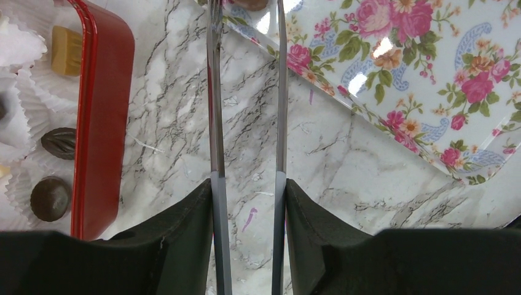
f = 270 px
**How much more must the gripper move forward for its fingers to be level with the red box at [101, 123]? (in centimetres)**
4.8 centimetres

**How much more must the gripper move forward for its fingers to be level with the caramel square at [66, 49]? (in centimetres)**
8.9 centimetres

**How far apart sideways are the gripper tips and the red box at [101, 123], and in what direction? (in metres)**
0.101 metres left

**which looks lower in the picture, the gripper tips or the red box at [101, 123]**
The gripper tips

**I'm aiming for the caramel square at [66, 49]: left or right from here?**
Left

